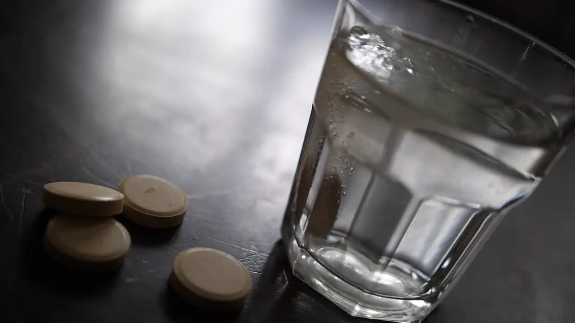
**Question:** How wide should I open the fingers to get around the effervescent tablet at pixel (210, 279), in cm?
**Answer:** Approximately 2.4 cm

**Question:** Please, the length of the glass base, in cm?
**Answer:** Approximately 4.6 cm

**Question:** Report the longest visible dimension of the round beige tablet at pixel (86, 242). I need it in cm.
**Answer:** Approximately 2.5 cm

